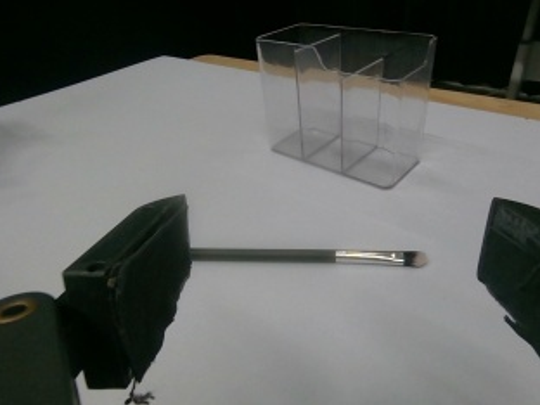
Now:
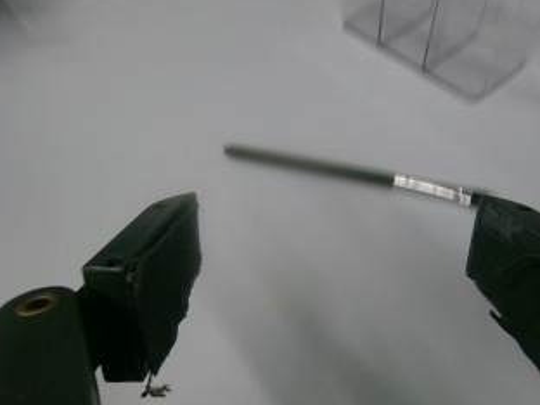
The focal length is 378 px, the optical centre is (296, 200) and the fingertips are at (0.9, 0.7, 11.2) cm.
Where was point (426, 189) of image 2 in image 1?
[365, 259]
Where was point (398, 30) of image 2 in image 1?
[316, 150]
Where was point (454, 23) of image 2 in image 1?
[358, 141]
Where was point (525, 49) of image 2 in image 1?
[415, 152]
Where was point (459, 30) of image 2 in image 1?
[363, 145]
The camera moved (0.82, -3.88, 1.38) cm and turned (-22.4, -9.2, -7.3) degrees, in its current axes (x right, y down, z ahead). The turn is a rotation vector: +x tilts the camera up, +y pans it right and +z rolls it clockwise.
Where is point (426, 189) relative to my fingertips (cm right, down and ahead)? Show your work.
Same point in image 1: (365, 259)
Lens distortion: small
With the camera's turn undone = (365, 259) rotated by (22.4, 9.2, 7.3) degrees = (433, 121)
Parallax in y = 121 - 189 = -68 px
Pixels from centre = 121 - 200 = -79 px
Depth = (focal length * move down - pixels from centre * move ahead) / parallax = (378 * (-3.88) - (-79) * 1.38) / (-68) = (-1466.64 - (-109.02)) / (-68) = -1357.62 / (-68) = 20.0 cm
Right of the camera = (x - centre x) * depth / focal length = (426 - 296) * 20.0 / 378 = 6.9 cm
Down from the camera = (y - centre y) * depth / focal length = (189 - 200) * 20.0 / 378 = -0.6 cm
Offset = (right, down, depth) - fingertips = (6.9, -0.6, 20.0) - (0.9, 0.7, 11.2) = (6.0, -1.3, 8.8) cm
Between the fingers? no
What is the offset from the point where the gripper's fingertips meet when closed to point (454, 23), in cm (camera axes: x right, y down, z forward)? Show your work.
Same point in image 1: (358, 141)
Lens distortion: small
With the camera's turn undone = (358, 141) rotated by (22.4, 9.2, 7.3) degrees = (458, -21)
Parallax in y = -21 - 23 = -44 px
Pixels from centre = -21 - 200 = -221 px
Depth = (focal length * move down - pixels from centre * move ahead) / parallax = (378 * (-3.88) - (-221) * 1.38) / (-44) = (-1466.64 - (-304.98)) / (-44) = -1161.66 / (-44) = 26.4 cm
Right of the camera: about 11.1 cm
Down from the camera: about -12.5 cm
Offset = (right, down, depth) - fingertips = (11.1, -12.5, 26.4) - (0.9, 0.7, 11.2) = (10.2, -13.2, 15.2) cm
Between the fingers? no
